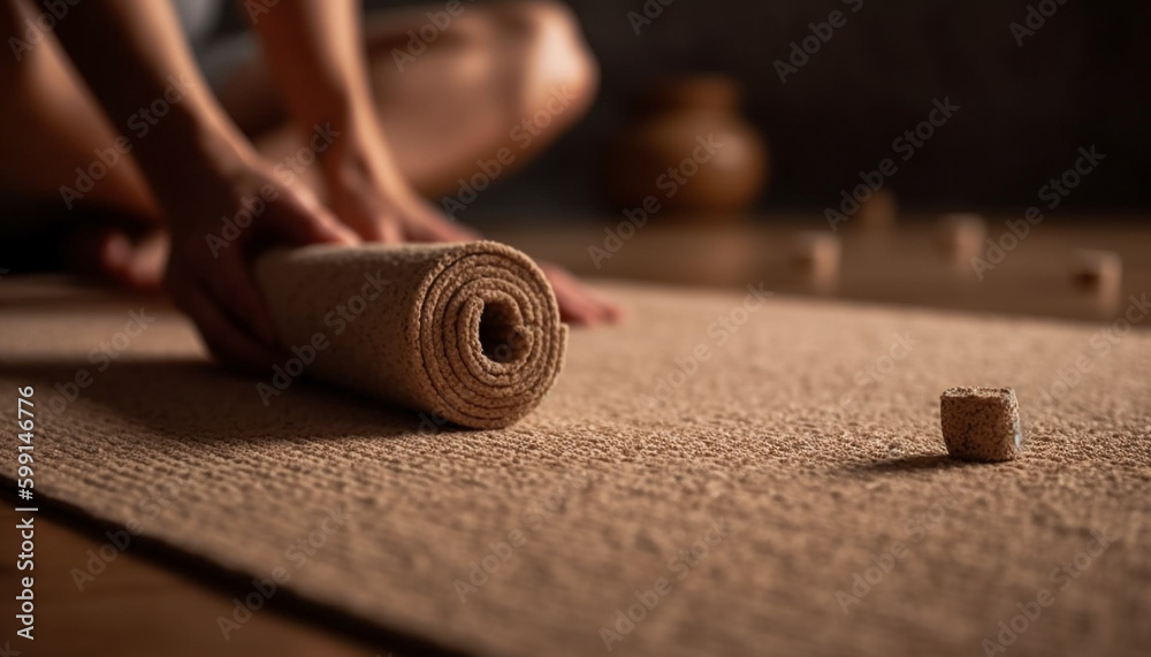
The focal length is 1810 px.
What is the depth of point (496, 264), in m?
1.047
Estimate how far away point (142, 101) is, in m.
1.247
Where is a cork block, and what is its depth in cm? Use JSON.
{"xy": [981, 424], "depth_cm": 96.3}
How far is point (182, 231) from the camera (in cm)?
119.9
